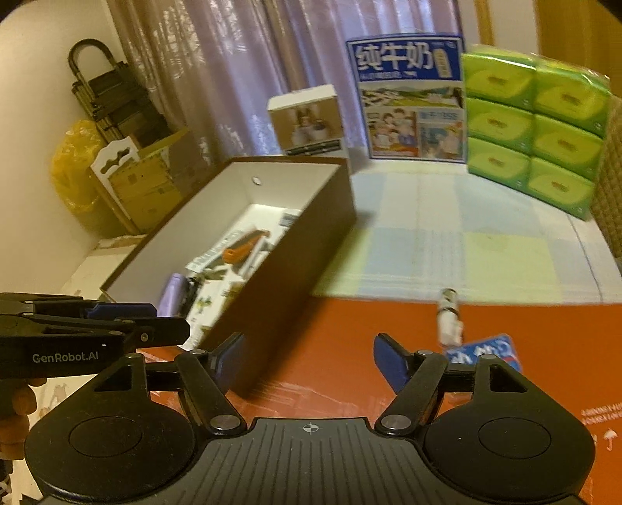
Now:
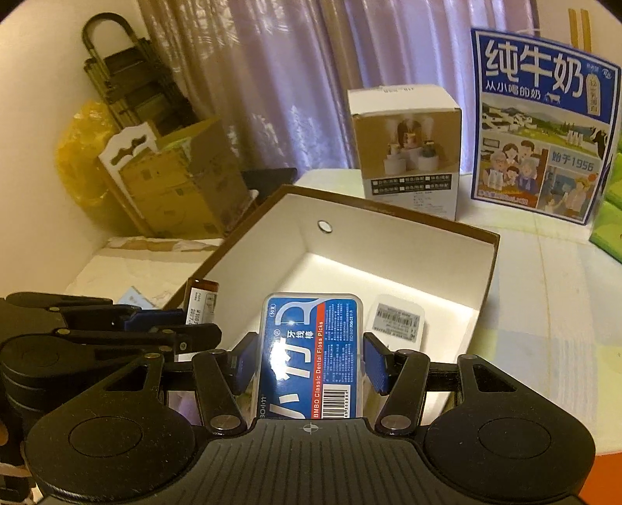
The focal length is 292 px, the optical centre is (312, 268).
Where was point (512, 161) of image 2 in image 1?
[391, 125]
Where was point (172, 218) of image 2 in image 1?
[155, 215]
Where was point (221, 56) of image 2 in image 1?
[190, 75]
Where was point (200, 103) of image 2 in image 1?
[174, 119]
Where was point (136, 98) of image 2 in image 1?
[118, 116]
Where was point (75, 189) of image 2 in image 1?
[69, 197]
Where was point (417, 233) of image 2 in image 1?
[304, 170]
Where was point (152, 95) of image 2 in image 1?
[132, 113]
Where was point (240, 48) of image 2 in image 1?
[206, 68]
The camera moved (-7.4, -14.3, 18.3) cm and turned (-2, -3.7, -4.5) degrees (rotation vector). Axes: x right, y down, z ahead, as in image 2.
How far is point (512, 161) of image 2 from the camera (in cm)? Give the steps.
In image 1: (391, 125)
Lens distortion: too large to triangulate
Depth: about 33.3 cm
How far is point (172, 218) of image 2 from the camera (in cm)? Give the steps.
In image 1: (155, 215)
Lens distortion: too large to triangulate
Depth: about 104.7 cm
